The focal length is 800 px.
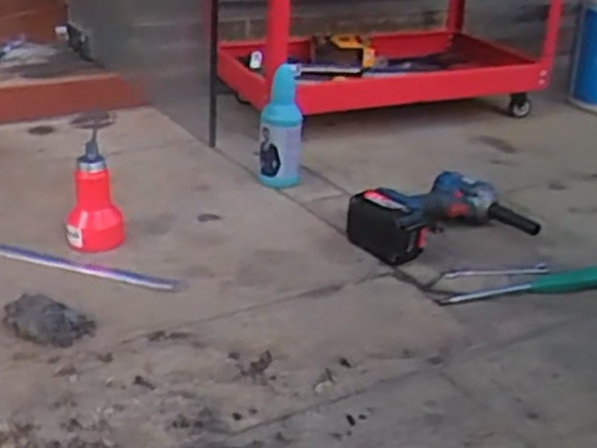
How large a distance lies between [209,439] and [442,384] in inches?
9.94

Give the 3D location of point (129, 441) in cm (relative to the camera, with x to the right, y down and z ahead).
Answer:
(-16.2, 20.9, 76.7)

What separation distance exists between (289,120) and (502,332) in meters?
0.510

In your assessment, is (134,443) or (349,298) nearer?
(134,443)

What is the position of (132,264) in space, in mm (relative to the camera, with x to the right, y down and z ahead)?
(-224, 55, 1074)

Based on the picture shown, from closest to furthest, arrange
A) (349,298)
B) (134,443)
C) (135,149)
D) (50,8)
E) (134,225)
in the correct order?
1. (134,443)
2. (349,298)
3. (134,225)
4. (135,149)
5. (50,8)

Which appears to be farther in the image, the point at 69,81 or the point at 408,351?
the point at 69,81

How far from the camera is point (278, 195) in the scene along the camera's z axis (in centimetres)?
131.9

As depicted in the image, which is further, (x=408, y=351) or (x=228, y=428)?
(x=408, y=351)

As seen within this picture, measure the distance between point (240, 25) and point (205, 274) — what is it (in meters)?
0.828

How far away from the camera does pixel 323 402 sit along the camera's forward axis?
2.704 feet

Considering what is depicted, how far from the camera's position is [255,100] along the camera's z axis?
1.456 m

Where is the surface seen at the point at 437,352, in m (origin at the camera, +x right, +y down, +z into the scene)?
(0.155, 0.144, 0.891)

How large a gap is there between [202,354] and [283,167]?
1.529ft

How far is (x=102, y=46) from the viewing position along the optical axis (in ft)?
5.042

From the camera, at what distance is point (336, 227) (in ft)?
3.897

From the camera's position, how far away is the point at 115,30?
1.558m

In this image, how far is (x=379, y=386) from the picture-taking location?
0.840m

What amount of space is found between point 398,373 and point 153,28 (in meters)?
0.974

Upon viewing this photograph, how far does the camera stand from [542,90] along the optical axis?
1.590 metres

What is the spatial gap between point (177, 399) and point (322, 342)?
0.617ft

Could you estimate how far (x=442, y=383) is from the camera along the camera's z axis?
846 mm

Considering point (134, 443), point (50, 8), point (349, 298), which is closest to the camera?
point (134, 443)
